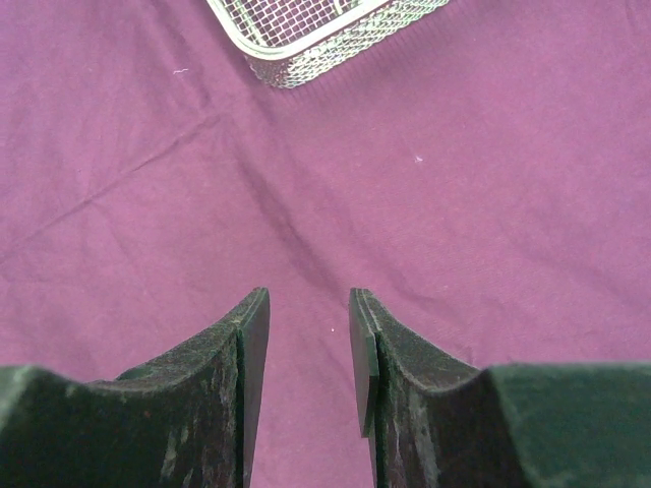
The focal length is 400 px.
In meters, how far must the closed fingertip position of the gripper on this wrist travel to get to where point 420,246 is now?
0.143

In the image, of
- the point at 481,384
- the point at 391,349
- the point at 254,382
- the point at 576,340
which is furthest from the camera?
the point at 576,340

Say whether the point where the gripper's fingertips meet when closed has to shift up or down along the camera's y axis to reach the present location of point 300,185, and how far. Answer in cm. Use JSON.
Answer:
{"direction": "up", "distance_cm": 5.9}

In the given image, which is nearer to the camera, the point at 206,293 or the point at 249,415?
the point at 249,415

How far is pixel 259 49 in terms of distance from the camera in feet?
0.677

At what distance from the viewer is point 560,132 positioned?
27.1 cm

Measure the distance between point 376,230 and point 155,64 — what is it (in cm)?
19.1

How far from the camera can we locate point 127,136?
27.6 centimetres

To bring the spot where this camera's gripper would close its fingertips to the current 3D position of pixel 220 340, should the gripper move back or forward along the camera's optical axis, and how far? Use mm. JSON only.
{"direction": "back", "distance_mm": 55}

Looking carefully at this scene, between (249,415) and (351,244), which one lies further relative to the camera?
(351,244)

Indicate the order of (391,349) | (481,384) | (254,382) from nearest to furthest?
1. (481,384)
2. (391,349)
3. (254,382)

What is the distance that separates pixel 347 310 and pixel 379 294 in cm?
2.5

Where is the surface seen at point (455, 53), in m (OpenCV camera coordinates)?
(0.087, -0.132, 0.272)

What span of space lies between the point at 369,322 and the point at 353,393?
0.613 ft

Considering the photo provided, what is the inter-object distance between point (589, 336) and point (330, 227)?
7.57 inches

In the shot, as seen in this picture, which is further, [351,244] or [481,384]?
[351,244]

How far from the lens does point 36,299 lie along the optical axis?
0.277 meters

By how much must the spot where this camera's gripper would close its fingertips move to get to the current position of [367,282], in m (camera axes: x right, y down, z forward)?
(0.034, 0.006, 0.123)

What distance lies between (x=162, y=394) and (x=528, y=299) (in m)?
0.273

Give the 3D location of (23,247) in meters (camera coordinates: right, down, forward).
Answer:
(-0.212, 0.001, 0.277)

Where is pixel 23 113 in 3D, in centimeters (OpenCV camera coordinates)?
(-21.2, -9.3, 27.6)

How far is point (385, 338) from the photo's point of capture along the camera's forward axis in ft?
0.307

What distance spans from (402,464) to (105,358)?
0.271 metres

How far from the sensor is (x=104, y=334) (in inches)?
10.87

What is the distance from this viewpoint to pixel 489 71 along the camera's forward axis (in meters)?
0.272

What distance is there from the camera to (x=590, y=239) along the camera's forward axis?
27.1 centimetres

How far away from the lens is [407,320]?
0.894 feet
